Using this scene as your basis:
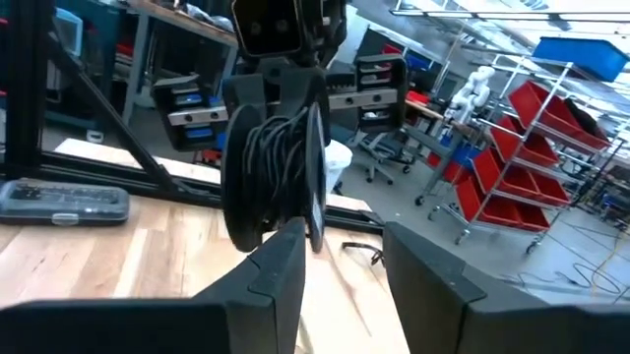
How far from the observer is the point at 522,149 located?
2733mm

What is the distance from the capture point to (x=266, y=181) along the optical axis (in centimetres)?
13.2

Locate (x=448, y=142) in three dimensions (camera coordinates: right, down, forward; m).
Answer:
(1.481, -0.411, 3.578)

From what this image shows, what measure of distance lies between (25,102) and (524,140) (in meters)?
3.122

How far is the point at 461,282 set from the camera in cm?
6.5

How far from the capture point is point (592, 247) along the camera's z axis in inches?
171.53

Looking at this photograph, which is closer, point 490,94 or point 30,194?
point 30,194

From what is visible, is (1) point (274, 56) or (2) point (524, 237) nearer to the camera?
(1) point (274, 56)

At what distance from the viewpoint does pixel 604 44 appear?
2363 millimetres

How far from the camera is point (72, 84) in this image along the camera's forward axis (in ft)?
1.568

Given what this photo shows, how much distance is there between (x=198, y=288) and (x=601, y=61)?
3.239m

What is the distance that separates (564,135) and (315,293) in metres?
3.198

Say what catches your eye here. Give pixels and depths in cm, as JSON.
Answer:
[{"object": "coil", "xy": [268, 161], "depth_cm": 13.1}]

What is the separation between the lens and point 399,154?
4467 mm

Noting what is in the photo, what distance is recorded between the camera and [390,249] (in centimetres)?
9.6

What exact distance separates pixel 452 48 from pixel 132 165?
5636mm

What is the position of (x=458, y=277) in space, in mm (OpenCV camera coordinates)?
(30, 21, 67)

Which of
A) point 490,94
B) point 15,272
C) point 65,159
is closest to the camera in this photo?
point 15,272
